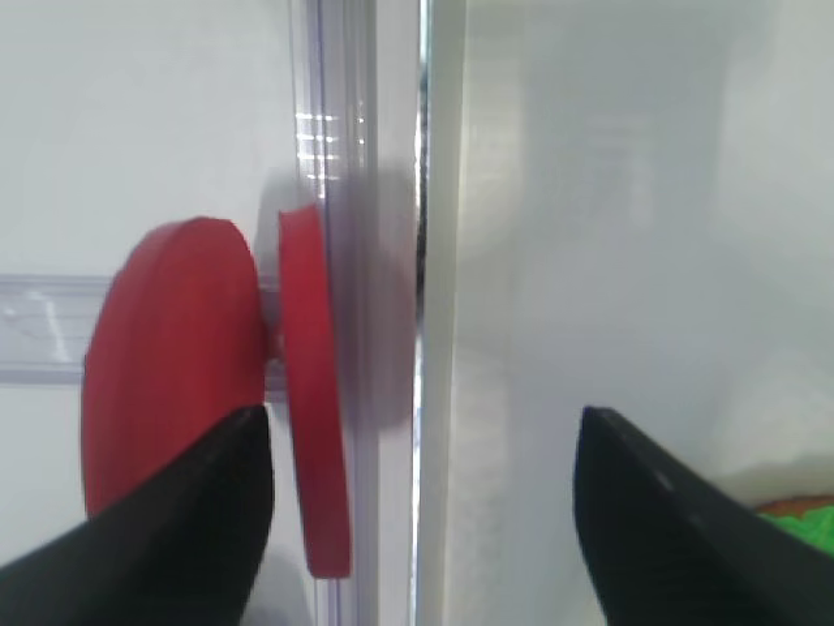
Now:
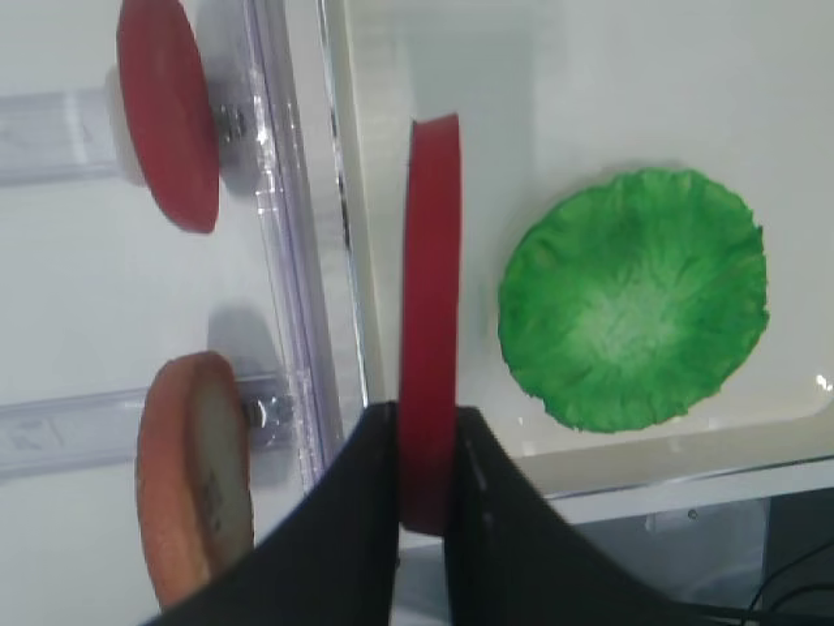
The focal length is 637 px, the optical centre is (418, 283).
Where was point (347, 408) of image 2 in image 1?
out of view
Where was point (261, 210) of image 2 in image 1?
hidden
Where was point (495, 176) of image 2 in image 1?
hidden
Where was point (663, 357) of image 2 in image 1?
out of view
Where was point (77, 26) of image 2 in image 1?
[109, 206]
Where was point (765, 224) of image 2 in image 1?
out of view
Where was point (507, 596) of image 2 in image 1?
on the gripper
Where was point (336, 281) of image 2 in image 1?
[399, 545]
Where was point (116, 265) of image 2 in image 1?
hidden
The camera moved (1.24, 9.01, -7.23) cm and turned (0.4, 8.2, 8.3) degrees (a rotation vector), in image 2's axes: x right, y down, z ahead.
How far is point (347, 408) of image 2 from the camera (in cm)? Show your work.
Match in image 1: out of view, so can't triangulate
Depth ≈ 29.5 cm
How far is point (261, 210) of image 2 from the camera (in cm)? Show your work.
Match in image 1: hidden, so can't triangulate
Depth ≈ 26.8 cm
